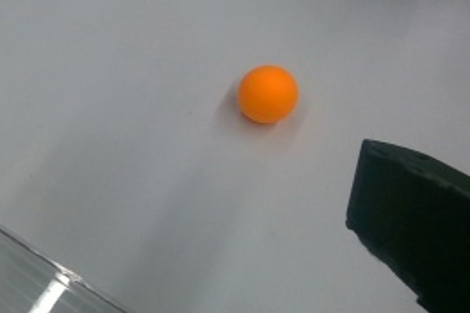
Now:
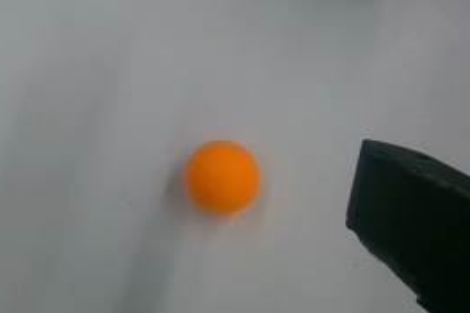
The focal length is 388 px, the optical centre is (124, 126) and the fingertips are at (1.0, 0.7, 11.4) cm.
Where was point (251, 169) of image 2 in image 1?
[292, 89]
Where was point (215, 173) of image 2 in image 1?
[261, 89]
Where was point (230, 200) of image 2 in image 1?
[271, 111]
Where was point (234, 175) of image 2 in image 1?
[276, 91]
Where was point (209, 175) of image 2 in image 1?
[256, 91]
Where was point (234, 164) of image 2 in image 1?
[277, 83]
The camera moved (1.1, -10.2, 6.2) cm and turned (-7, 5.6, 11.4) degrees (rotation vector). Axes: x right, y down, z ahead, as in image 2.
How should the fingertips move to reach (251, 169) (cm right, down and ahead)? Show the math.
Match in image 1: (292, 89)
Lens distortion: small
Without the rotation = (292, 89) rotated by (7, -5.6, -11.4) degrees = (237, 14)
Disparity in y = 14 − 169 = -155 px
Pixels from centre = 14 − 126 = -112 px
Depth = (focal length × move down − pixels from centre × move ahead) ÷ disparity = (388 × (-10.2) − (-112) × 6.2) ÷ (-155) = (-3957.6 − (-694.4)) ÷ (-155) = -3263.2 ÷ (-155) = 21.1 cm
Right of the camera = (x − centre x) × depth ÷ focal length = (251 − 124) × 21.1 ÷ 388 = 6.9 cm
Down from the camera = (y − centre y) × depth ÷ focal length = (169 − 126) × 21.1 ÷ 388 = 2.3 cm
Offset = (right, down, depth) − fingertips = (6.9, 2.3, 21.1) − (1.0, 0.7, 11.4) = (5.9, 1.6, 9.7) cm
Between the fingers? no
